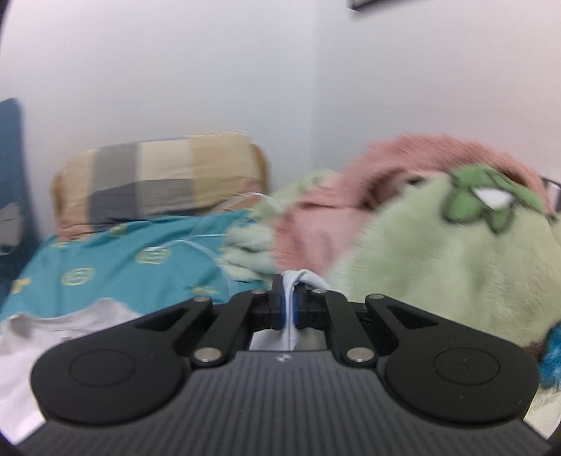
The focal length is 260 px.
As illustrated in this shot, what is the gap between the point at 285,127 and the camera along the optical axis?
1093 mm

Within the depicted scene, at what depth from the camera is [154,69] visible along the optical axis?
2.580ft

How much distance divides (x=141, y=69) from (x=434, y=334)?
109.4 centimetres

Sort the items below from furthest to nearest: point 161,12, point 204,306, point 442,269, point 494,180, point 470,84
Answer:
point 161,12 → point 470,84 → point 494,180 → point 442,269 → point 204,306

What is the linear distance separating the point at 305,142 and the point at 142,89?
0.74 m

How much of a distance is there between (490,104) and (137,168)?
961mm

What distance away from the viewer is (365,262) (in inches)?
8.20

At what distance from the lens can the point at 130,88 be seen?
772 millimetres

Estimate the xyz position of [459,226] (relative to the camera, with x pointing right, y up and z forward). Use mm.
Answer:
(138, -6, 173)

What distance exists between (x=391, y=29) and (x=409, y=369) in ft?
2.95

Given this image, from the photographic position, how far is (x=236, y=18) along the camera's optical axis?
33.04 inches

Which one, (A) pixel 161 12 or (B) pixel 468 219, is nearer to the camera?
(B) pixel 468 219

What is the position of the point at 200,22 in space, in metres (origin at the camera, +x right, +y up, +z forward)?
(-0.339, 0.786, 0.787)

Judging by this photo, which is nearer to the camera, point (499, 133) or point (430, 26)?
point (499, 133)

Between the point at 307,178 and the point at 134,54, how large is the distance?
2.717 feet

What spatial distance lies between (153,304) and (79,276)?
8.36 inches

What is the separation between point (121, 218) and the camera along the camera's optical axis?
1.988 ft

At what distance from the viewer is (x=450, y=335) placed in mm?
57

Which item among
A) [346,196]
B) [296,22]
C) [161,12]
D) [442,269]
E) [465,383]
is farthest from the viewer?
[296,22]

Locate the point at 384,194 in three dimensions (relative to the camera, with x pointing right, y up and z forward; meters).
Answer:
(0.131, 0.031, 0.325)

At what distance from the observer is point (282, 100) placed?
3.436ft

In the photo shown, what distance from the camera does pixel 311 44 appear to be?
3.312 ft
